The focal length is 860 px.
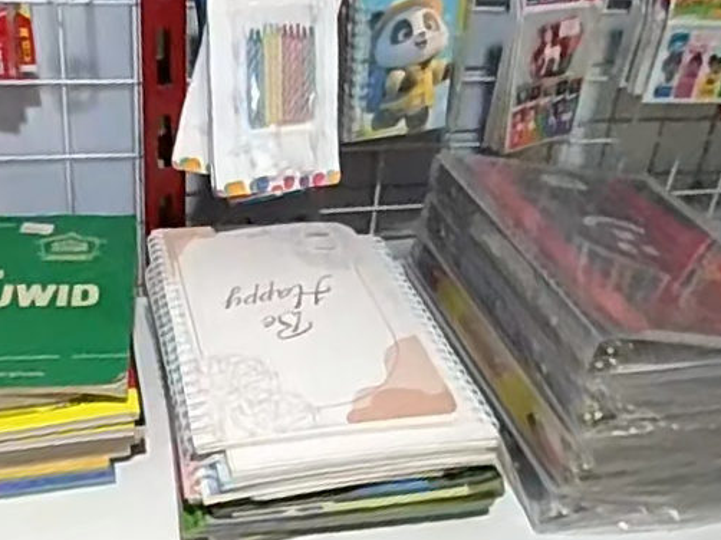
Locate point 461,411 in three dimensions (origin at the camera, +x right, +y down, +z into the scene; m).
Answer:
(0.053, 0.073, 0.459)

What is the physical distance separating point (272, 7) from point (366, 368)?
22.1cm

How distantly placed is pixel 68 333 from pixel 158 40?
0.659 feet

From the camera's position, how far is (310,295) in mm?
523

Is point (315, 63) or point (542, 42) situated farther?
point (542, 42)

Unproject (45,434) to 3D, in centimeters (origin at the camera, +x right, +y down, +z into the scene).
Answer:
(-16.5, 8.6, 44.7)

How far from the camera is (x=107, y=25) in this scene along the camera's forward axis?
2.072 ft

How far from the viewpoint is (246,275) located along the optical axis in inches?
20.99

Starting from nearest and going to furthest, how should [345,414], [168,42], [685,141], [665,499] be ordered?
[345,414] < [665,499] < [168,42] < [685,141]

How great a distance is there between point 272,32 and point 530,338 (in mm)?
236

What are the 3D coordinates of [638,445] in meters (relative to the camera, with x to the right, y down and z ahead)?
(0.146, 0.092, 0.469)

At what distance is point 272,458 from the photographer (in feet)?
1.37

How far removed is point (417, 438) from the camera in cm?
44.2

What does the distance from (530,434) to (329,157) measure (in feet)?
0.69

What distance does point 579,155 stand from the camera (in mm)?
826

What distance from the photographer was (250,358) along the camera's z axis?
0.47m

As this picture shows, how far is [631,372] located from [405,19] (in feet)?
0.89

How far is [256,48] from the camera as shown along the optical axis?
50.8 centimetres

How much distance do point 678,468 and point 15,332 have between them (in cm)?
37.0

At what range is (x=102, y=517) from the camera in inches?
18.37

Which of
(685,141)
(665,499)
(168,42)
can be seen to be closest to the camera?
(665,499)

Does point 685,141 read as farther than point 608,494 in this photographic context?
Yes

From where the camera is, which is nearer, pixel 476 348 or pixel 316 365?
pixel 316 365
